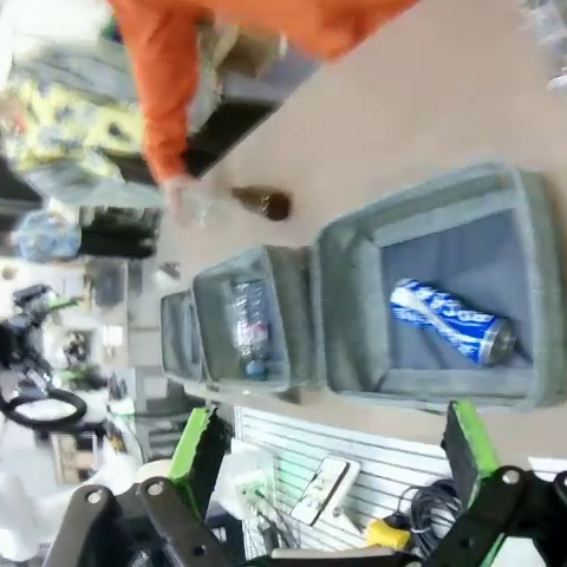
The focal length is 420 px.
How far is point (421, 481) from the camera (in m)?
0.664
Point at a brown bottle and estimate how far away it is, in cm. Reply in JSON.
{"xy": [266, 201], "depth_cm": 72.0}
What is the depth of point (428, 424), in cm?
49.3
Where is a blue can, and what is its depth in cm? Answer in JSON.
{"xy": [483, 337], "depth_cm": 39.0}
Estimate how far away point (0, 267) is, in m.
4.790
